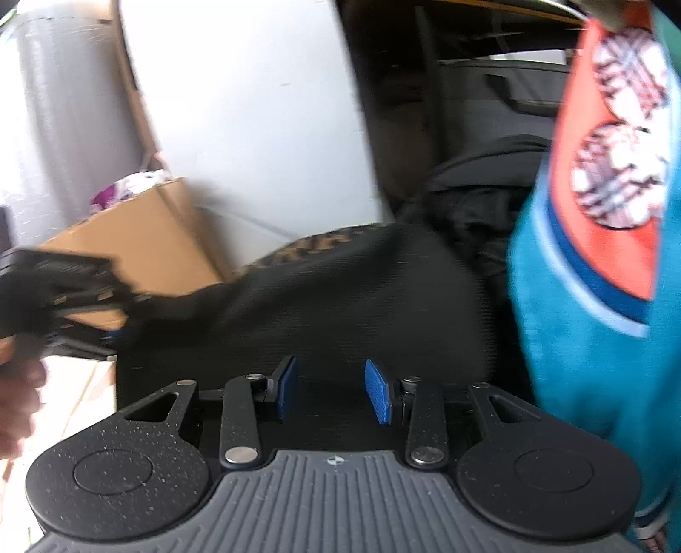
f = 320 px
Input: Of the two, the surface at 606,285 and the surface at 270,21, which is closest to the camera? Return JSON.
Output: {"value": "surface at 606,285"}
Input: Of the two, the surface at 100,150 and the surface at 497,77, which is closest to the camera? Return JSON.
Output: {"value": "surface at 497,77"}
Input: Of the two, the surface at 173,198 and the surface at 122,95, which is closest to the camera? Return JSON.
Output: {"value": "surface at 173,198"}
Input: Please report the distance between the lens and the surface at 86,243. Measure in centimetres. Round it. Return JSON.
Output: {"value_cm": 33}
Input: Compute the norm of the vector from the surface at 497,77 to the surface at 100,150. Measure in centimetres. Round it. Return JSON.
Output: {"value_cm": 77}
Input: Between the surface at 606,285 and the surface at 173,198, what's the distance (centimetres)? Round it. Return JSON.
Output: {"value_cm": 36}
